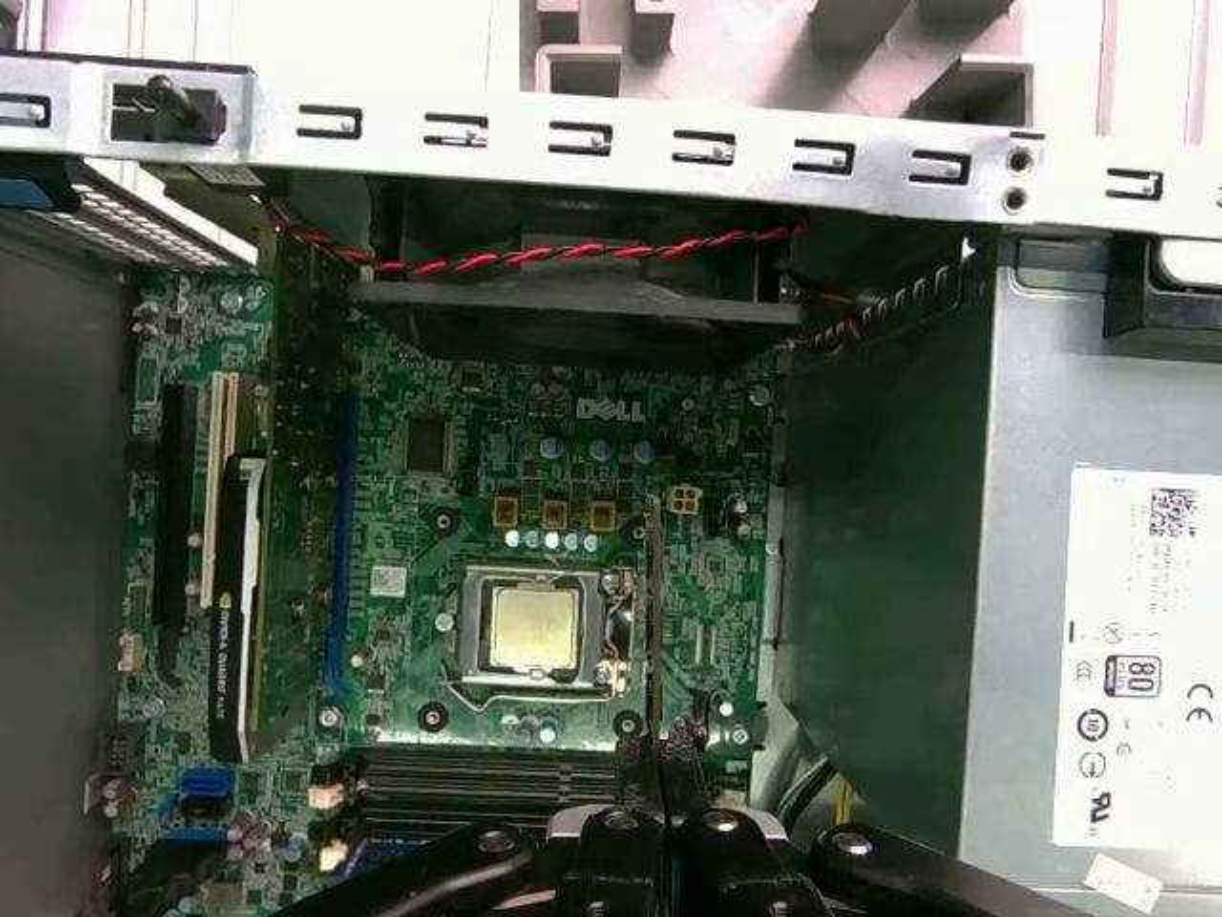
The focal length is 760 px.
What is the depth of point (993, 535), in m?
0.154
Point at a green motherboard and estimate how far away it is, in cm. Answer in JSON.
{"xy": [482, 491], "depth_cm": 28.9}
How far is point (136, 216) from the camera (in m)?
0.216
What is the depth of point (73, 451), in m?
0.251
